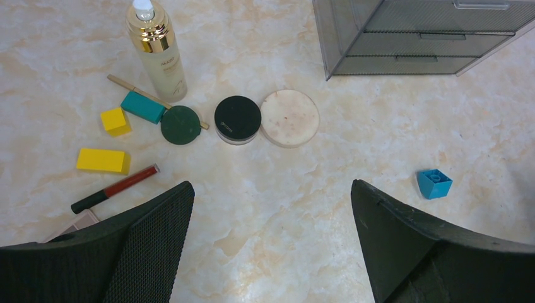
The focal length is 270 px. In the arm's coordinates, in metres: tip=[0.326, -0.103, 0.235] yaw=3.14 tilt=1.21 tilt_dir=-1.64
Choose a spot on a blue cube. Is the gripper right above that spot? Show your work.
Blue cube: pixel (435, 183)
Where the gripper would land: (245, 221)
Offset right in the picture ≈ 0.265 m
Offset up in the picture ≈ 0.052 m
Picture right, in the arm's axes = (cos(yaw), sin(yaw)) = (cos(3.14), sin(3.14)) = (-1.000, 0.002)
Picture up, in the arm's axes = (-sin(yaw), cos(yaw)) = (-0.002, -1.000)
Move = offset right · picture right + offset up · picture up = 0.265 · (-1.000, 0.002) + 0.052 · (-0.002, -1.000) = (-0.265, -0.051) m
New position = tip + move = (0.326, -0.103) + (-0.265, -0.051) = (0.061, -0.154) m
Distance to move = √((-0.265)² + (-0.051)²) = 0.270 m
Lined up (within 0.02 m)? 0.270 ≥ 0.02, so no
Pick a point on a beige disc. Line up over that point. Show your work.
Beige disc: pixel (289, 117)
Where the gripper would land: (245, 221)
Offset right in the picture ≈ 0.058 m
Offset up in the picture ≈ 0.142 m
Picture right, in the arm's axes = (cos(yaw), sin(yaw)) = (cos(3.14), sin(3.14)) = (-1.000, 0.002)
Picture up, in the arm's axes = (-sin(yaw), cos(yaw)) = (-0.002, -1.000)
Move = offset right · picture right + offset up · picture up = 0.058 · (-1.000, 0.002) + 0.142 · (-0.002, -1.000) = (-0.058, -0.142) m
New position = tip + move = (0.326, -0.103) + (-0.058, -0.142) = (0.268, -0.245) m
Distance to move = √((-0.058)² + (-0.142)²) = 0.153 m
Lined up before the move (within 0.02 m)? 0.153 ≥ 0.02, so no
